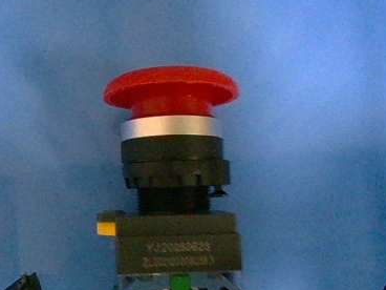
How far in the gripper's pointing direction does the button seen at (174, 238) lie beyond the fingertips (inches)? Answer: 0.5
